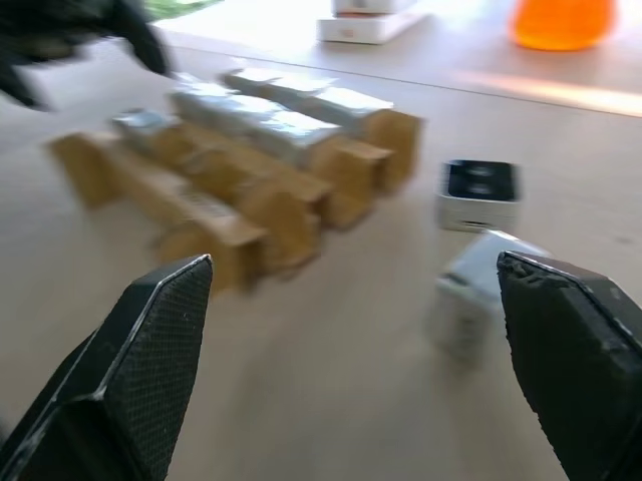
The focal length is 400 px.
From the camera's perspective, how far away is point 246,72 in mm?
318

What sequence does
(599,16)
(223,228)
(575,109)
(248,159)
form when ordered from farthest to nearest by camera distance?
(599,16) > (575,109) > (248,159) > (223,228)

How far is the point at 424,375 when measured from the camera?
0.150 metres

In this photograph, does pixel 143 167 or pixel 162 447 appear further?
pixel 143 167

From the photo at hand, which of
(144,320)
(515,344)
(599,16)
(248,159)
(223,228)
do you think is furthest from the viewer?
(599,16)

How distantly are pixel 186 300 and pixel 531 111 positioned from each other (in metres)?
0.313

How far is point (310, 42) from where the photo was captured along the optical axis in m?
0.506

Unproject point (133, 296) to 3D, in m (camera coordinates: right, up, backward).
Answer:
(-0.033, -0.010, -0.072)

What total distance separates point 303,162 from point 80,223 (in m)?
0.166

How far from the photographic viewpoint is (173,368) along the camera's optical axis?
0.242 feet

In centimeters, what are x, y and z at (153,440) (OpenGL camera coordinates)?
(-2.7, -3.4, -6.5)

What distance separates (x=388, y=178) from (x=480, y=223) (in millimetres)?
61

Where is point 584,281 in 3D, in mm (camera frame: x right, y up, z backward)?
(49, -8, -72)

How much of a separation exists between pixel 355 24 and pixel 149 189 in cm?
35.8

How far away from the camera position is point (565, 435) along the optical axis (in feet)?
0.229

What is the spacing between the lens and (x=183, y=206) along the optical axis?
0.203 m

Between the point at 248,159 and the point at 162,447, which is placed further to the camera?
the point at 248,159

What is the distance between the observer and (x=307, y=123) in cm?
22.8

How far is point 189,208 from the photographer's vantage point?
200 mm

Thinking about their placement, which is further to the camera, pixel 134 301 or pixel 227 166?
pixel 227 166

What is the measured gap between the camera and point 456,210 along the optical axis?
20.6cm

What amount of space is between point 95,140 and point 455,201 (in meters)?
0.234

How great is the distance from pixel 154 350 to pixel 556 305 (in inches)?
2.84
